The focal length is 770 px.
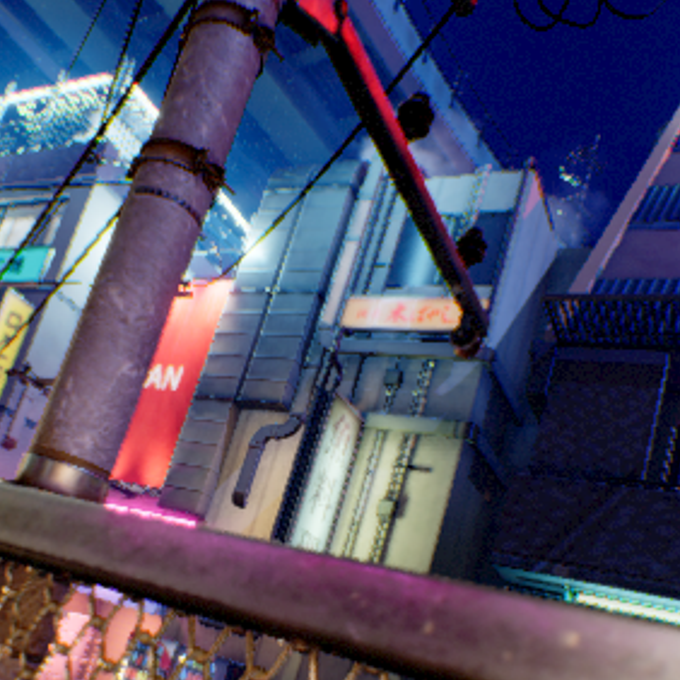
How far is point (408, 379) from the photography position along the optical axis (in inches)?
583

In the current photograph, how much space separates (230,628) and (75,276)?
18.7 m

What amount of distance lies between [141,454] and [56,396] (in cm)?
1515

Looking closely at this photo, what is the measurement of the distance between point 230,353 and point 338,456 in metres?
3.97

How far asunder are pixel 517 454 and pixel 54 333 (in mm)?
10605

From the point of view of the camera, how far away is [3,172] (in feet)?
68.4

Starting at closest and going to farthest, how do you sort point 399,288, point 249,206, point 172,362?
point 399,288 < point 172,362 < point 249,206

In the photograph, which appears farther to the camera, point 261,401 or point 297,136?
point 297,136

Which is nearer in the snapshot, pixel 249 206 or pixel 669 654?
pixel 669 654

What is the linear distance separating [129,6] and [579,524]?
29.8m

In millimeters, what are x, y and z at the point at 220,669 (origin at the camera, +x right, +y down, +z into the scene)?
(-2033, 5609, 12221)

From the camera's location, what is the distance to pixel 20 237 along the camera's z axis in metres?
20.3

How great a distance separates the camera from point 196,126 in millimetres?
2046

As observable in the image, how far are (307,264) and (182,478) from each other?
203 inches

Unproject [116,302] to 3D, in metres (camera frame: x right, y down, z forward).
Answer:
(-0.53, -0.08, 1.83)

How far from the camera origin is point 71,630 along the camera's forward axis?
55.7 ft

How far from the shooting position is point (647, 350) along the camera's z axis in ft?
33.5

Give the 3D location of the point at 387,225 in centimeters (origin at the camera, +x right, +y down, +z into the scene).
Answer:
(85, -216, 1667)

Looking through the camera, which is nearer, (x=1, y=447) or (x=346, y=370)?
(x=346, y=370)

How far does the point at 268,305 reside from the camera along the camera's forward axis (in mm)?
16721

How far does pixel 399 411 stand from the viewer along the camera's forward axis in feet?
47.7

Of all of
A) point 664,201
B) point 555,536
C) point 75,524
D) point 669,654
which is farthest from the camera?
point 664,201

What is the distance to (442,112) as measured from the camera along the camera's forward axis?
3547 centimetres
